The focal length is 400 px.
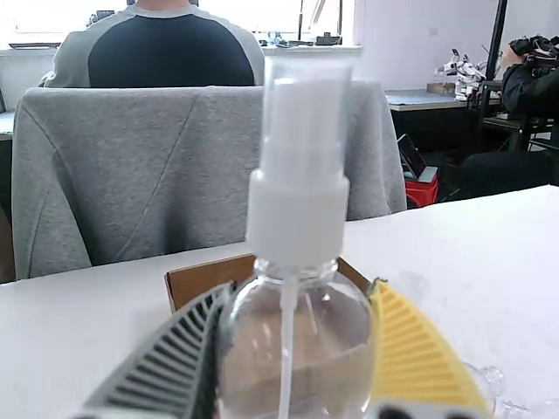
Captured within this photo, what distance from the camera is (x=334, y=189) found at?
0.085 meters

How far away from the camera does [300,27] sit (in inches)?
103.33

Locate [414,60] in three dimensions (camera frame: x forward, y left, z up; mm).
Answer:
(2696, -964, 983)

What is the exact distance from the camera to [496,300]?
0.384 metres

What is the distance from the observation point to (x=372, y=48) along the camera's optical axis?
2701mm

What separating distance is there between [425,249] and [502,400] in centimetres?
21.3

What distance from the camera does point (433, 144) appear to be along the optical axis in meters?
1.869

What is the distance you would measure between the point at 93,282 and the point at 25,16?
2.264m

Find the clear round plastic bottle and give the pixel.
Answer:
[295, 358]

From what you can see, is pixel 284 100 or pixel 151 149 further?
pixel 151 149

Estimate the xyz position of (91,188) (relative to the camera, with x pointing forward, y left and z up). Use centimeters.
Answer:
(43.0, 19.4, 2.0)

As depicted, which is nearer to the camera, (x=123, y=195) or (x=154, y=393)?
(x=154, y=393)

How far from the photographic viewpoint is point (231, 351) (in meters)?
0.095

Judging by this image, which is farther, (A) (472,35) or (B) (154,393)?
(A) (472,35)

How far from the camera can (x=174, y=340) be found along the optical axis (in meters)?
0.090

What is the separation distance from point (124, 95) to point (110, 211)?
0.131 meters

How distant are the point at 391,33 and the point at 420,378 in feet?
9.632

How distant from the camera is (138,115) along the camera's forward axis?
0.410 metres
